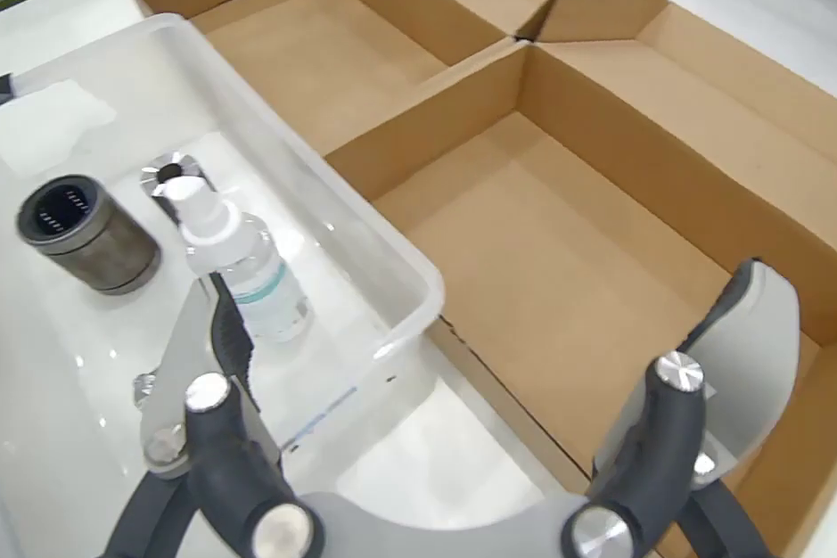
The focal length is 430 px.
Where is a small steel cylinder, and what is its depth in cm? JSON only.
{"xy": [110, 234], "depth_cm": 25.6}
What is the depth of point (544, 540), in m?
0.058
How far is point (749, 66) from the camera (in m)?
0.430
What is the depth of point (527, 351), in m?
0.281
